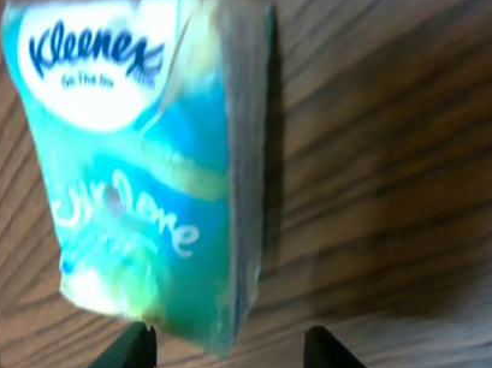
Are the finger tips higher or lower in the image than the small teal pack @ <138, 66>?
Lower
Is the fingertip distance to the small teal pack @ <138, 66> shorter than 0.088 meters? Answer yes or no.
Yes
